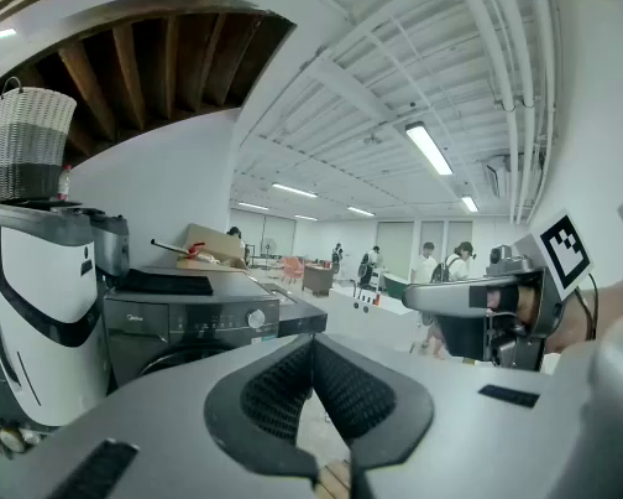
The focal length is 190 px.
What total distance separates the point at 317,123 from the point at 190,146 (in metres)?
1.544

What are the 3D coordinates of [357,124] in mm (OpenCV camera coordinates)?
(592, -1573, 2044)

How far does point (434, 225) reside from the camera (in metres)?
5.023

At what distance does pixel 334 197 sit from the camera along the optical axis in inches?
203.47

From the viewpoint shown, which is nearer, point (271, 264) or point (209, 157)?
point (209, 157)

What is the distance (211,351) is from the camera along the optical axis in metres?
0.546

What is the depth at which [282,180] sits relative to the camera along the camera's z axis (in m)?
4.377

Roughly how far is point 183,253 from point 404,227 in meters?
5.811

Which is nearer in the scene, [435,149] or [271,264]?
[435,149]

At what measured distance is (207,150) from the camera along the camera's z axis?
1.675m

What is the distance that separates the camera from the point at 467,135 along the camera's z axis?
5.406 ft

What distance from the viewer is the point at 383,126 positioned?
5.568 feet

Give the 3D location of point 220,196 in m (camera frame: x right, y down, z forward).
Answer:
(-1.016, -0.591, 1.911)

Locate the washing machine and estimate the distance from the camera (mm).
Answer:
(192, 325), 509 mm

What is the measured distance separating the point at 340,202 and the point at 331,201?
0.261 metres

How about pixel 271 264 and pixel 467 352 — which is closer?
pixel 467 352

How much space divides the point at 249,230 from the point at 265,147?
12.306ft

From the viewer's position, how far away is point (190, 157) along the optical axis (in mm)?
1576
